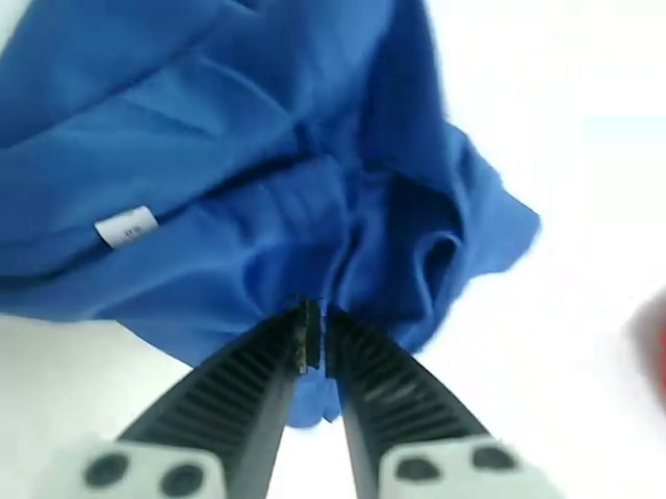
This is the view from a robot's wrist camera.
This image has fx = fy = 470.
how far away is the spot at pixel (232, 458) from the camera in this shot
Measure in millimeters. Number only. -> 78
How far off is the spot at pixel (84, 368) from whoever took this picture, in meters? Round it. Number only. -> 0.19
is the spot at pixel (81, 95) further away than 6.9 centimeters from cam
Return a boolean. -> true
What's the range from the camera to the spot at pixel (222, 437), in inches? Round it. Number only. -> 3
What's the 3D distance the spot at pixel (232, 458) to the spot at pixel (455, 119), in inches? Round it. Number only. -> 5
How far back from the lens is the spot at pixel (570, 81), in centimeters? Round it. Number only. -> 16
